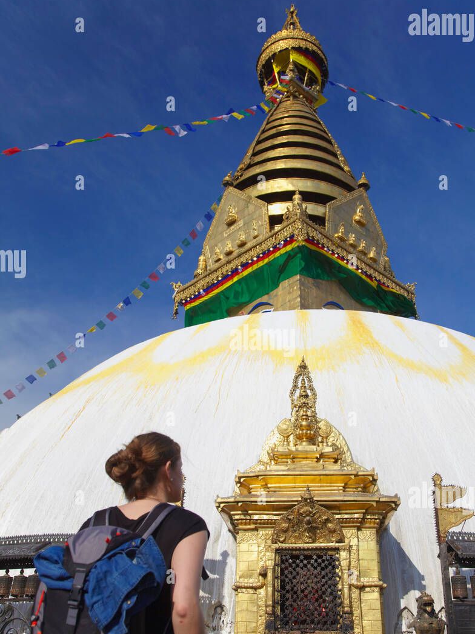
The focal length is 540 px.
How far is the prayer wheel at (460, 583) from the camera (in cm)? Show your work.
Endpoints: (457, 567), (461, 600)
Actual size ≈ 30.0 cm
Apparent size = √((461 − 457)² + (600 − 567)²) = 33 px
Distance from the camera = focal length × actual size / apparent size = 540 × 30.0 / 33 = 490.9 cm
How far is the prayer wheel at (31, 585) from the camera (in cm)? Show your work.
Endpoints: (35, 572), (31, 598)
Actual size ≈ 25.7 cm
Apparent size = √((35 − 31)² + (598 − 572)²) = 26 px
Distance from the camera = focal length × actual size / apparent size = 540 × 25.7 / 26 = 533.8 cm
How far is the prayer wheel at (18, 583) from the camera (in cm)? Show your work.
Endpoints: (21, 568), (16, 598)
Actual size ≈ 28.8 cm
Apparent size = √((21 − 16)² + (598 − 568)²) = 30 px
Distance from the camera = focal length × actual size / apparent size = 540 × 28.8 / 30 = 518.4 cm
